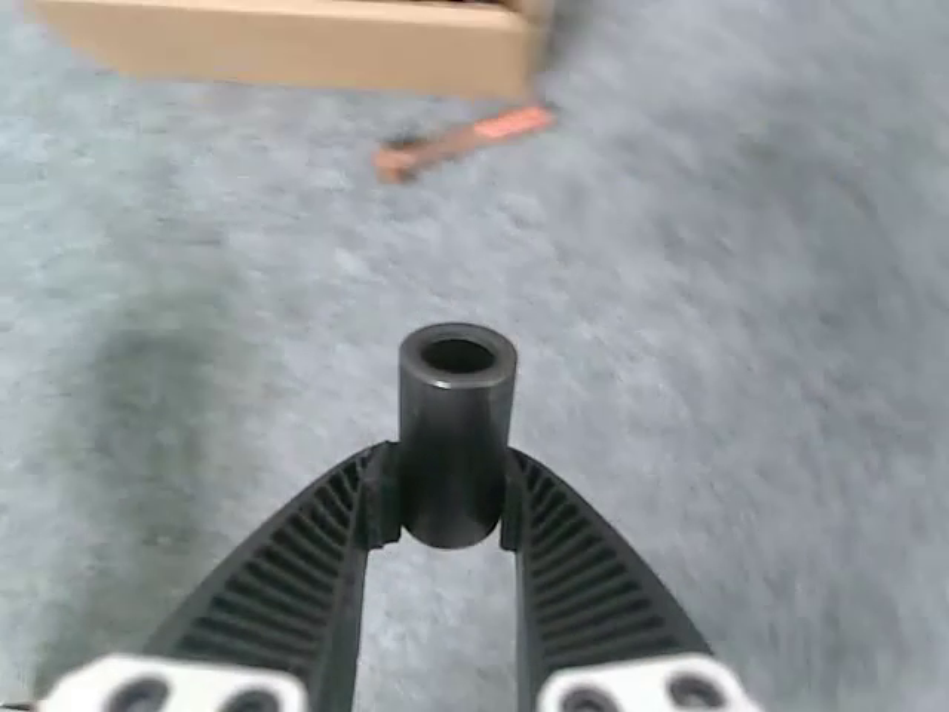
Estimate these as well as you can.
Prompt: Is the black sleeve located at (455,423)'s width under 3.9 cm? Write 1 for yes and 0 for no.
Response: 1

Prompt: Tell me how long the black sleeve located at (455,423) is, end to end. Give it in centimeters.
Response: Tip to tip, the black sleeve located at (455,423) measures about 4.1 cm.

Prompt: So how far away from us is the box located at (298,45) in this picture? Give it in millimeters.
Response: Relative to the camera, the box located at (298,45) sits at a depth of 249 mm.

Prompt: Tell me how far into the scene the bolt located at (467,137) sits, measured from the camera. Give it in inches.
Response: The camera sees the bolt located at (467,137) at a depth of 10.9 in.

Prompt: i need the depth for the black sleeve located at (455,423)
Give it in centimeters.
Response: Measured from the camera, the black sleeve located at (455,423) is 10.9 cm away.

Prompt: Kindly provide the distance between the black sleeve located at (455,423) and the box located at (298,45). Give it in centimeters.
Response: The segment joining the black sleeve located at (455,423) and the box located at (298,45) has a length of 19.6 cm.

